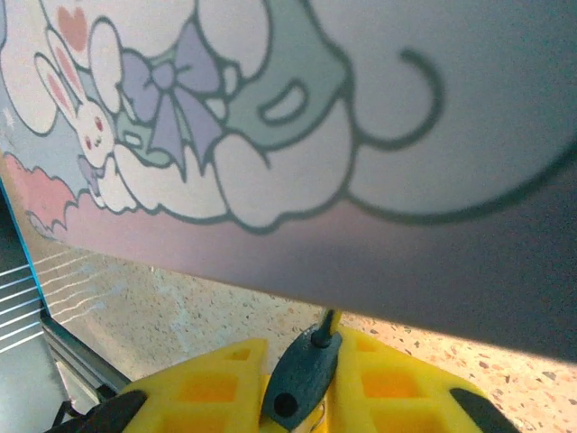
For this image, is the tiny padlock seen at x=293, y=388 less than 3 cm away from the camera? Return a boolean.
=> False
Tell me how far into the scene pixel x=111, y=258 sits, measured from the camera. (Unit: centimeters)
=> 27.6 cm
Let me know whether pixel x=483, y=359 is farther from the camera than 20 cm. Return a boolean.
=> False
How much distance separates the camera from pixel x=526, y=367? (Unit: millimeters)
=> 100 mm
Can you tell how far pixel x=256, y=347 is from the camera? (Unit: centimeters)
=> 8.0 cm
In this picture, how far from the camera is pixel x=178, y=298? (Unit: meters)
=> 0.224 m
